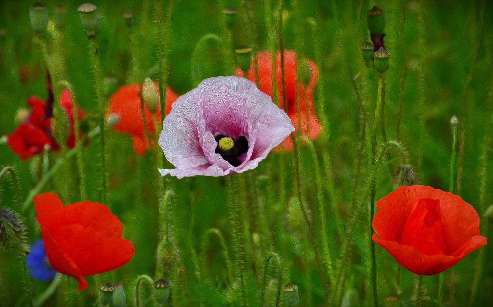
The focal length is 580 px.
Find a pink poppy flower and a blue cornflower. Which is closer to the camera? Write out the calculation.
Pink poppy flower: pixel (221, 129), depth: about 37.7 cm
Blue cornflower: pixel (39, 263), depth: about 42.1 cm
Depths: 37.7 < 42.1
Closer to the camera: pink poppy flower
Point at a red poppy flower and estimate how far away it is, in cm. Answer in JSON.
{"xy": [426, 228], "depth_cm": 33.0}
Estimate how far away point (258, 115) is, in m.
0.350
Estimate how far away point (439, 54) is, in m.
0.502
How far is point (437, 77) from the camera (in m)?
0.497
